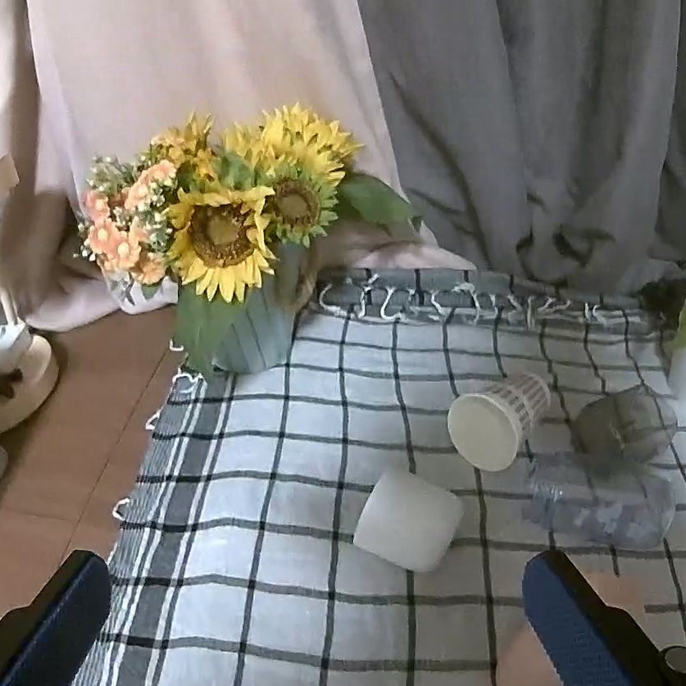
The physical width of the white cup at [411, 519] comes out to 6.6 centimeters.
